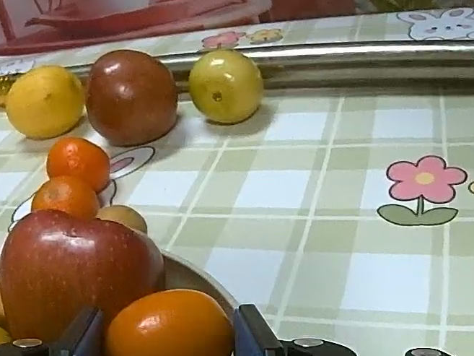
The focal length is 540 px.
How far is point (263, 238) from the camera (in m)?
0.253
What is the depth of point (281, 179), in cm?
28.6
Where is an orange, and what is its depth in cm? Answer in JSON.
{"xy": [79, 159], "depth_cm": 30.8}
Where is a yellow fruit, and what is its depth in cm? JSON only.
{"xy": [47, 100], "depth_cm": 37.8}
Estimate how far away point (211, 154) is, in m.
0.327
